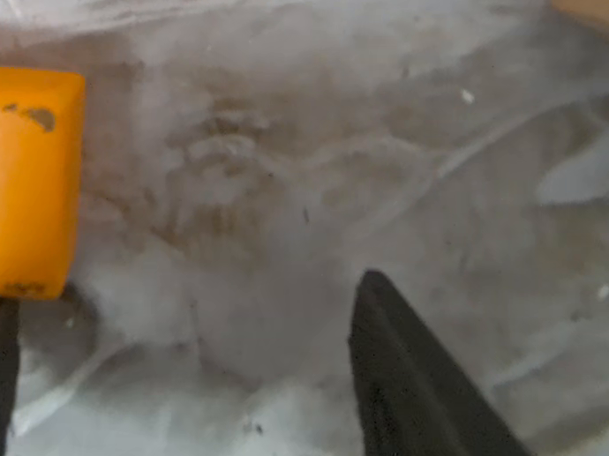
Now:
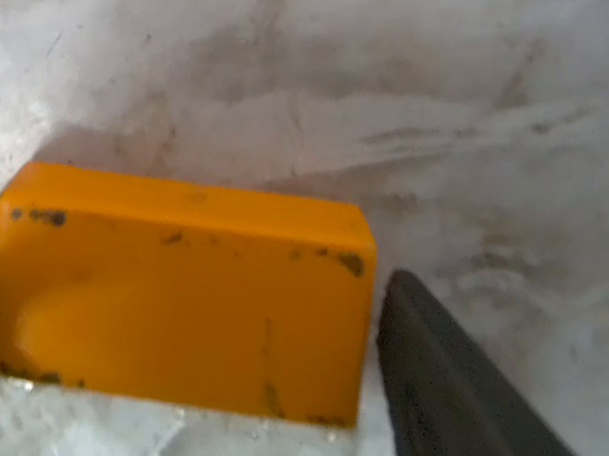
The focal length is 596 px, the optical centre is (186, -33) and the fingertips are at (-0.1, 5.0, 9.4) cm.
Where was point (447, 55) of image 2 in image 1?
out of view
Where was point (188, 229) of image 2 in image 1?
out of view
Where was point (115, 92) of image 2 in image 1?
out of view
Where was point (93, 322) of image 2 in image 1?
out of view
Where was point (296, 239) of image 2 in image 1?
out of view
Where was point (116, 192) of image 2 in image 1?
out of view
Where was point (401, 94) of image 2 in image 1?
out of view
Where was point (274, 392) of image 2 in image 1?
out of view
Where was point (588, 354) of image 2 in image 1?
[319, 216]
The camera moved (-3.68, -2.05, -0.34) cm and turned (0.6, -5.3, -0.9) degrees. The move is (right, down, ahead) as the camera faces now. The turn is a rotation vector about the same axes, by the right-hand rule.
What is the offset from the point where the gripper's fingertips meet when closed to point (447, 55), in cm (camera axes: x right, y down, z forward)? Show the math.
Same point in image 1: out of view, so can't triangulate
Depth ≈ 9.8 cm
Right of the camera = (x − centre x) × depth / focal length = (447 − 186) × 9.8 / 596 = 4.3 cm
Down from the camera = (y − centre y) × depth / focal length = (55 − (-33)) × 9.8 / 596 = 1.4 cm
Offset = (right, down, depth) − fingertips = (4.3, 1.4, 9.8) − (-0.1, 5.0, 9.4) = (4.4, -3.6, 0.4) cm
Between the fingers? no
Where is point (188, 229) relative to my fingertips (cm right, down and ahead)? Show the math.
Same point in image 1: out of view, so can't triangulate
Depth ≈ 8.9 cm
Right of the camera ≈ 0.0 cm
Down from the camera ≈ 3.7 cm
Offset = (right, down, depth) − fingertips = (0.0, 3.7, 8.9) − (-0.1, 5.0, 9.4) = (0.1, -1.3, -0.5) cm
Between the fingers? maybe
